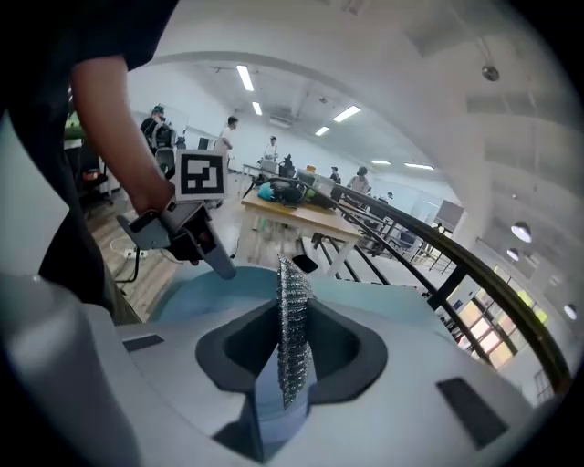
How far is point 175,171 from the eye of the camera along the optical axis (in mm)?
122

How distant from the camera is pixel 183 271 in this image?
21.5 centimetres

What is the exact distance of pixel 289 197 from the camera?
913mm

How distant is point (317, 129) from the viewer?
453.7 cm

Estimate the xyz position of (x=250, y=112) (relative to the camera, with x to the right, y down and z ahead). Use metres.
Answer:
(-1.635, -4.550, 4.170)

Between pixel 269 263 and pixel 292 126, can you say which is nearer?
pixel 269 263

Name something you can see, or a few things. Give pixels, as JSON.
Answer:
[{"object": "silver mesh scrubber", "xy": [290, 282]}]

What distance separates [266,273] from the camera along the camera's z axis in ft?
0.853

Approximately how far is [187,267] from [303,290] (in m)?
0.252

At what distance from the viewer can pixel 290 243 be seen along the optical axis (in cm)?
206.3

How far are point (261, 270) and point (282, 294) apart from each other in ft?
0.571

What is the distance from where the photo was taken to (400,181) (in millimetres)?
4725

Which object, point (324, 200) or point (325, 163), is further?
point (325, 163)

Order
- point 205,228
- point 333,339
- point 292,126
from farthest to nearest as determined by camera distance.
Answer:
point 292,126
point 205,228
point 333,339

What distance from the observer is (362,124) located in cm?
329.0

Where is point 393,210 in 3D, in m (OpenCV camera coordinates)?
(0.679, -0.141, 0.801)

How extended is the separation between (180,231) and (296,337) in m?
0.185

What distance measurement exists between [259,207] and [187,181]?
1.988 feet
